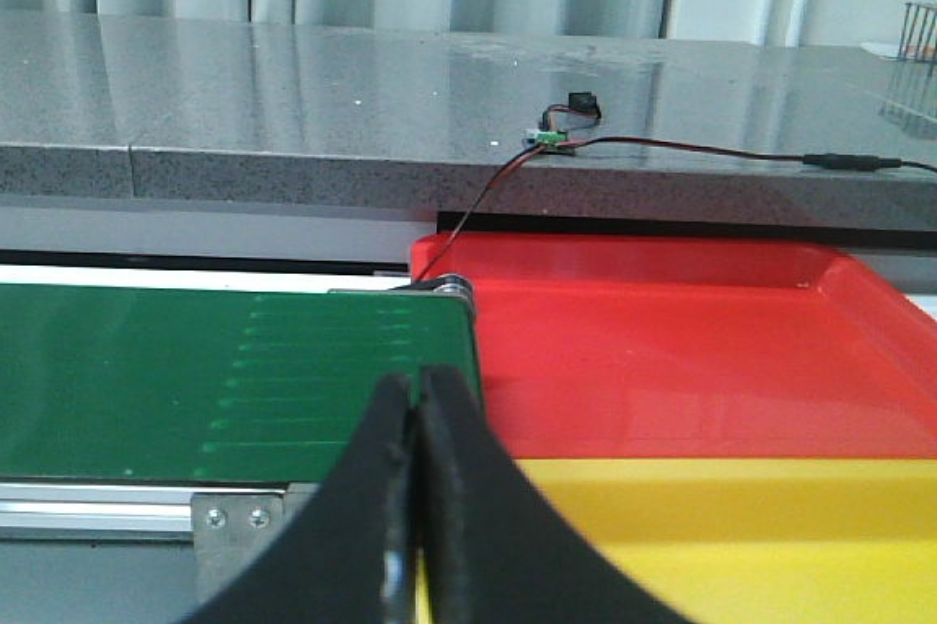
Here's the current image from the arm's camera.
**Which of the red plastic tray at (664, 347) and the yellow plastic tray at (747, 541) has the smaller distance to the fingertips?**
It's the yellow plastic tray that's closer.

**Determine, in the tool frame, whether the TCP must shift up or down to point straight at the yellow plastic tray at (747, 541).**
You'd move down.

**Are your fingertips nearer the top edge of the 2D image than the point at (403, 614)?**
Yes.

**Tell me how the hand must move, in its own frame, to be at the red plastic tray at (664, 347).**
Move the gripper 0.158 m right, 0.193 m down and 0.361 m forward.

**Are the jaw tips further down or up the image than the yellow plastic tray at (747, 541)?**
The jaw tips are further up in the image.

